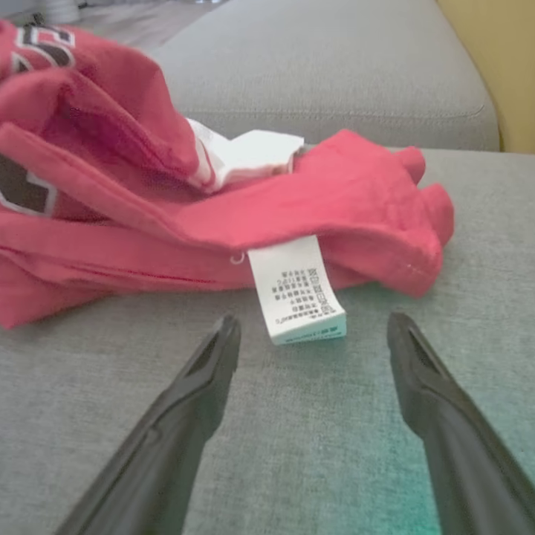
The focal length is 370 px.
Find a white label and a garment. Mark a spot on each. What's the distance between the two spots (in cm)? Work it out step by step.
White label: pixel (302, 310), depth ≈ 12.1 cm
Garment: pixel (111, 216), depth ≈ 12.8 cm
Offset in the image plane ≈ 7.5 cm
Depth offset = 12.8 - 12.1 = 0.7 cm
Distance = √(offset in the image plane² + depth offset²) = √(7.5² + 0.7²) = 7.5 cm
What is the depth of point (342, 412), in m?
0.123
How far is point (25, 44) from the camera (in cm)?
13.6
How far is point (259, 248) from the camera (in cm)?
12.9
